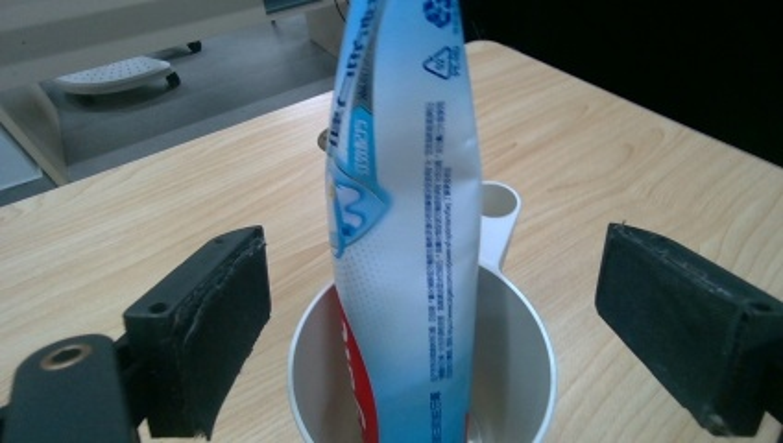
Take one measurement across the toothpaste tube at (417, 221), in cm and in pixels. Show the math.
Real size: about 4.1 cm
Edges: (329, 221), (479, 221)
Size in pixels = 479 - 329 = 150 px
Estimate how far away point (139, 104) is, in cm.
161.5
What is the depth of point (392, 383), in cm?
12.0
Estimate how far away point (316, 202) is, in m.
0.302
